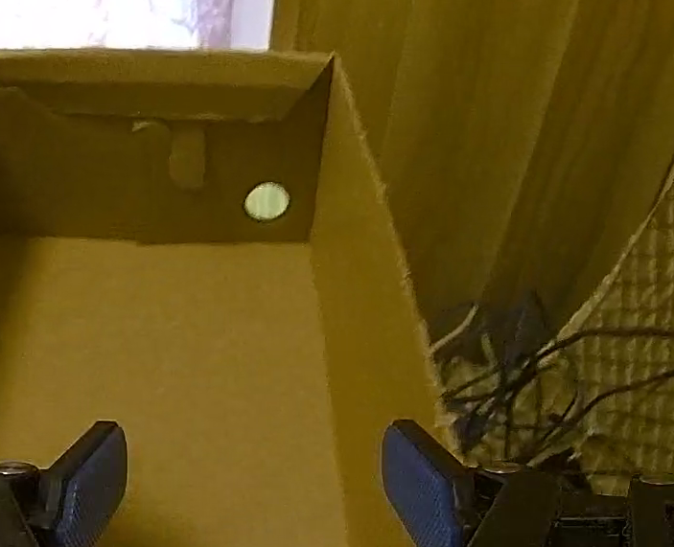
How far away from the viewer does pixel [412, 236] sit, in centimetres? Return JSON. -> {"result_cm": 81.4}
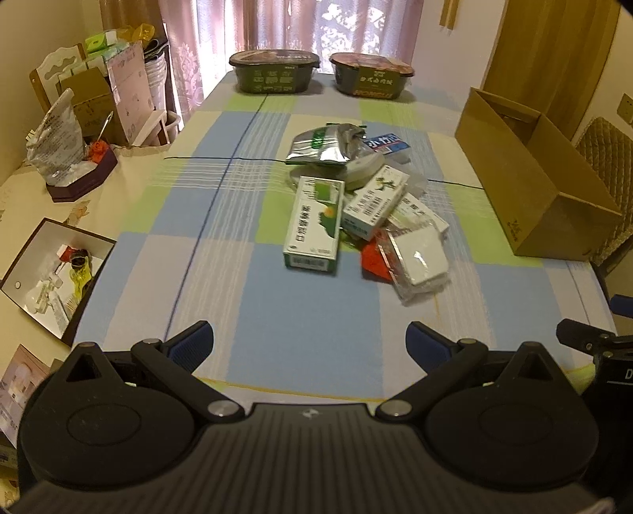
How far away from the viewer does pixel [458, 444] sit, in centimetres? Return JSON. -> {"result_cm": 4.6}
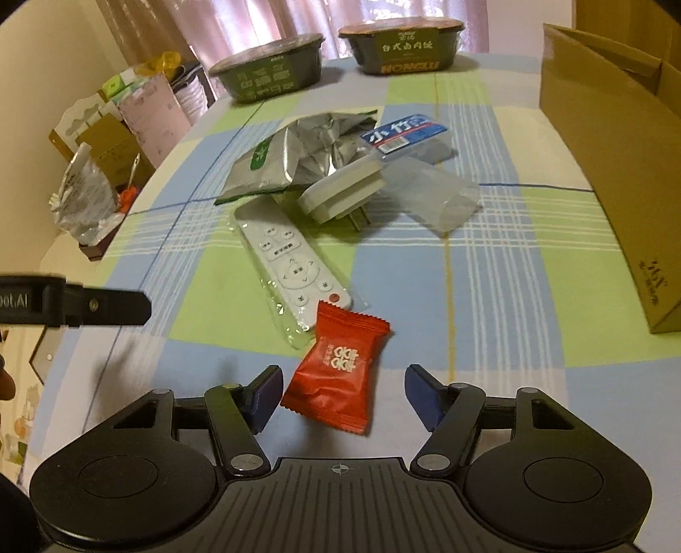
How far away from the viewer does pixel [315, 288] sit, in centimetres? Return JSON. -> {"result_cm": 20.8}
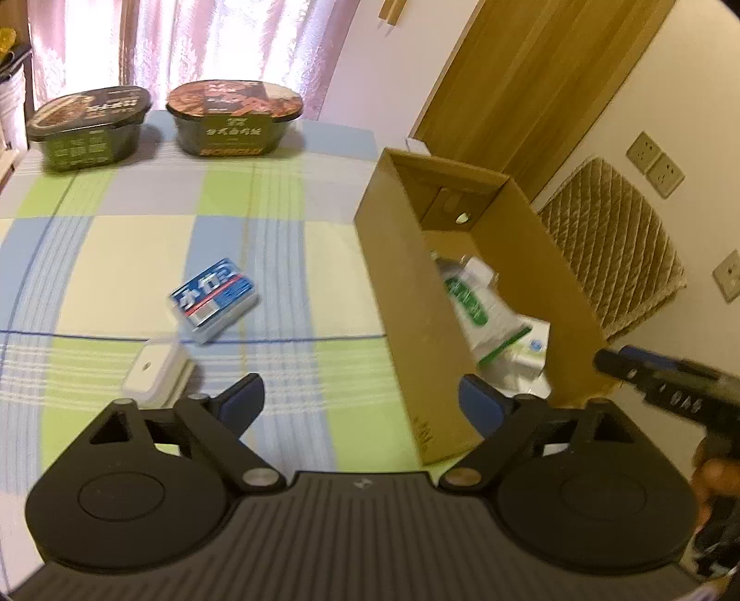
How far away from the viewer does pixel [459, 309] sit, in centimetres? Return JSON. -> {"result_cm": 32.0}
